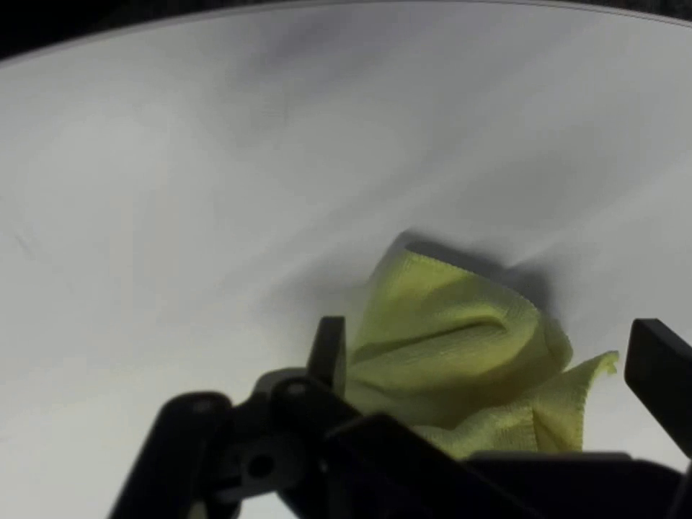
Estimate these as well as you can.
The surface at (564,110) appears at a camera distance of 247 millimetres.
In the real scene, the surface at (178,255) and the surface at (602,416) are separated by 254 millimetres, point to point.
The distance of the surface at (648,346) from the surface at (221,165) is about 194 millimetres.
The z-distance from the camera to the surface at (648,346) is 142 millimetres.
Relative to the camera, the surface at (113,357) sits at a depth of 285 millimetres.
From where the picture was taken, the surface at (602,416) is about 300 millimetres away.
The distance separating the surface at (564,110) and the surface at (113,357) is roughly 259 millimetres.
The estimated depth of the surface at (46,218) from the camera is 262 millimetres.
